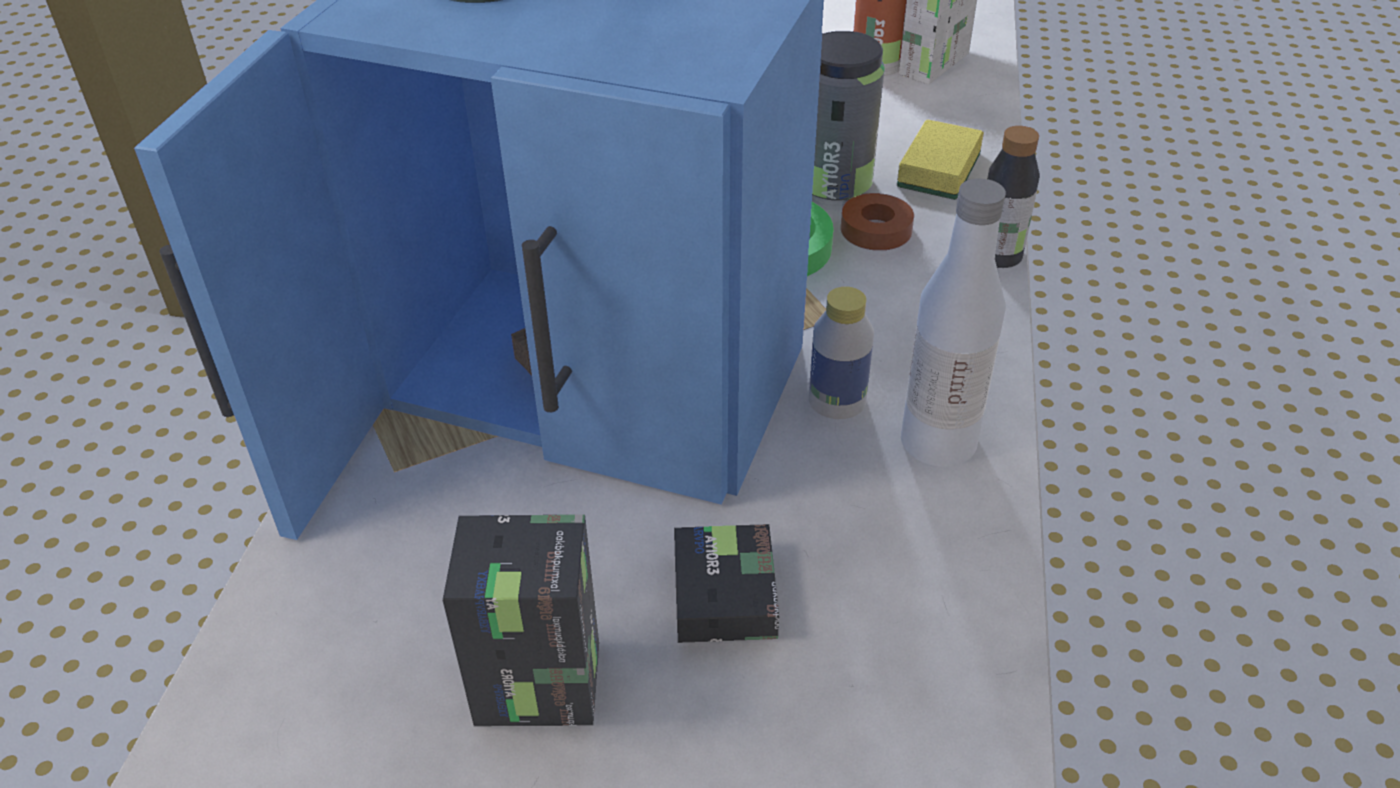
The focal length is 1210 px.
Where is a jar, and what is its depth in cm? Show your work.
Position in the image: (847, 114)
Edge pixels: (844, 199), (854, 31)
Apparent size = √((854 − 844)² + (199 − 31)²) = 168 px
Actual size ≈ 15.8 cm
Distance = focal length × actual size ÷ apparent size = 1210 × 15.8 ÷ 168 = 113.8 cm
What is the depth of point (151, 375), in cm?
225.5
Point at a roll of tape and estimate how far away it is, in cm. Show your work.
Position in the image: (873, 231)
Edge pixels: (841, 219), (912, 224)
Apparent size = √((912 − 841)² + (224 − 219)²) = 71 px
Actual size ≈ 6.7 cm
Distance = focal length × actual size ÷ apparent size = 1210 × 6.7 ÷ 71 = 114.2 cm
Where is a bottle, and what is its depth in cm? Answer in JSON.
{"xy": [1018, 189], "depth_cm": 106.1}
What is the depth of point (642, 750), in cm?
75.7
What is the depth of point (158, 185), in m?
0.68
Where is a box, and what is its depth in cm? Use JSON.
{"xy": [524, 619], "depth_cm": 69.4}
